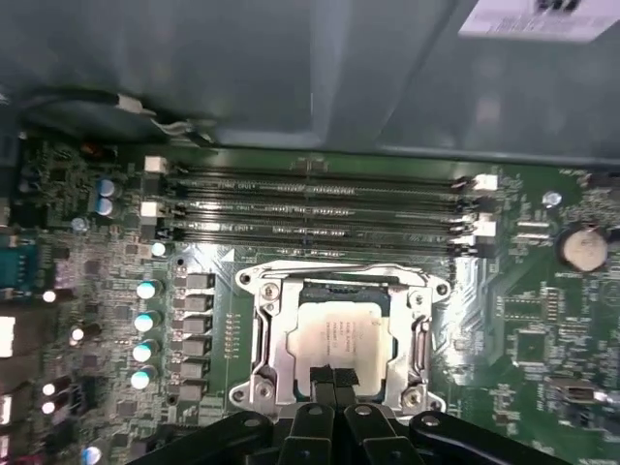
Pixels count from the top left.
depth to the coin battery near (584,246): 182mm
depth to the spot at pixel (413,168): 188mm
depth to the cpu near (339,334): 178mm
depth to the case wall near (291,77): 119mm
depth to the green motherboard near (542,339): 187mm
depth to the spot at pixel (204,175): 187mm
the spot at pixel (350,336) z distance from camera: 178mm
